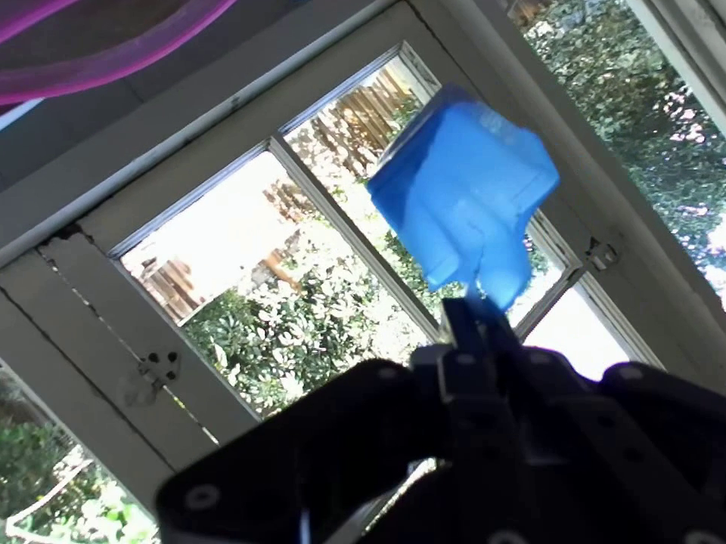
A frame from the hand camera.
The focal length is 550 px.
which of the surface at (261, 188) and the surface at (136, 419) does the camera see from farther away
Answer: the surface at (261, 188)
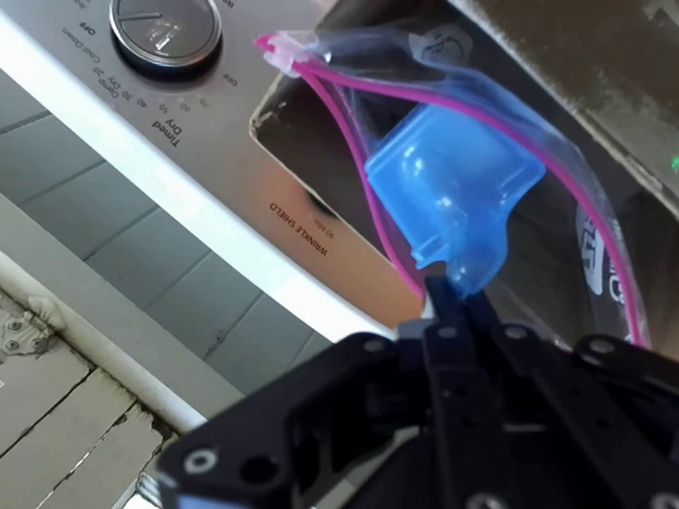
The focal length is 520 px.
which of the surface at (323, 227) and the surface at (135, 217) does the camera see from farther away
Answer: the surface at (135, 217)
